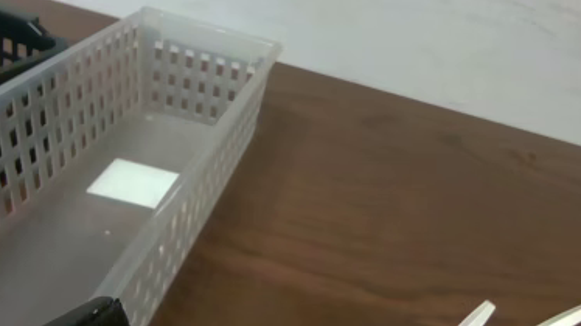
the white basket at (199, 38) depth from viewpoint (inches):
16.9
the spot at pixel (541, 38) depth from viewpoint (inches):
21.1
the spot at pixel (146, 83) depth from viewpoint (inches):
18.3
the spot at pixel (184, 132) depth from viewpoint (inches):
17.9
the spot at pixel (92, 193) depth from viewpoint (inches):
14.6
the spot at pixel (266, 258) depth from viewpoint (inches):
13.7
